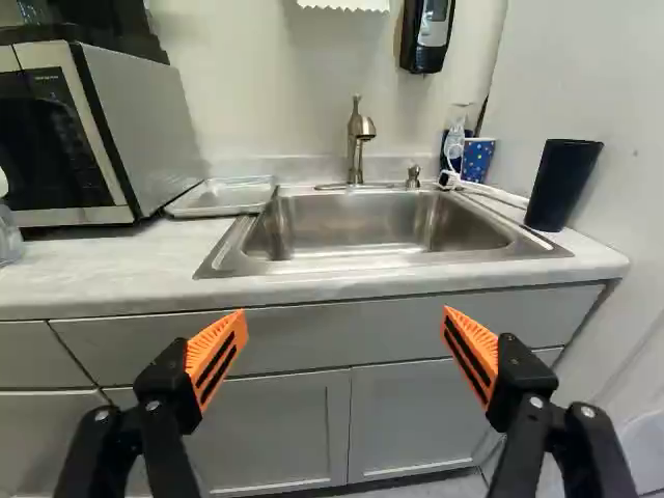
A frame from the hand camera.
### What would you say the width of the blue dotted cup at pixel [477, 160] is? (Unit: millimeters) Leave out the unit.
79

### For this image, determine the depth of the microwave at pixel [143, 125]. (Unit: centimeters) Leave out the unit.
50.6

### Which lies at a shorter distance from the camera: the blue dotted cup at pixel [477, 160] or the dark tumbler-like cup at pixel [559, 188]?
dark tumbler-like cup

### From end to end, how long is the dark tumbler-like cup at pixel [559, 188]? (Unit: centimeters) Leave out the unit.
17.0

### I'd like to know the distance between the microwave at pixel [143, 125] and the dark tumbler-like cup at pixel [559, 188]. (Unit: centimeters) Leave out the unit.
83.6

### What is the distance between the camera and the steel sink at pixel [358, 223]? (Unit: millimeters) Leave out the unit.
808

